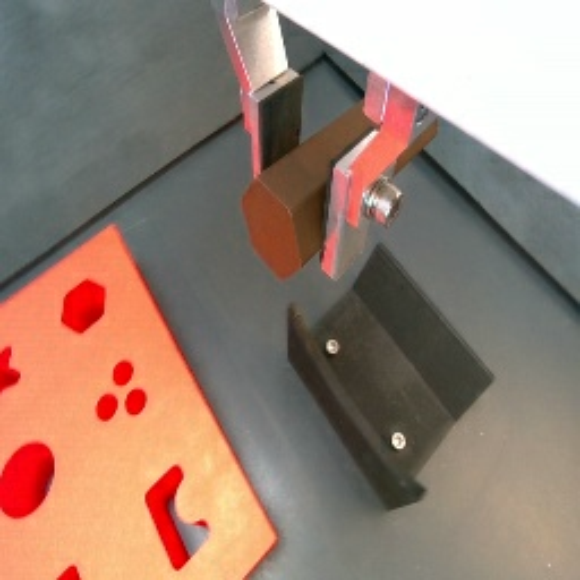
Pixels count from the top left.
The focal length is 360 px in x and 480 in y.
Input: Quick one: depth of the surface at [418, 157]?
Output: Roughly 39.0cm from the viewpoint.
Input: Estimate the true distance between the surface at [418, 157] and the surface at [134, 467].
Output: roughly 35.4cm
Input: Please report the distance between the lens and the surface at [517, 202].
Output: 33.6cm or so.
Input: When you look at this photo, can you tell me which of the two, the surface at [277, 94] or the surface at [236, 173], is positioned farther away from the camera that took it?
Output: The more distant is the surface at [236, 173].
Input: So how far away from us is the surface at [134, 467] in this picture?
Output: About 23.1cm from the camera.
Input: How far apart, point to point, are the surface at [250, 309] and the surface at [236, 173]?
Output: Around 12.5cm, point to point.
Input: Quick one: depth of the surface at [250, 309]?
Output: Its depth is about 32.7cm.
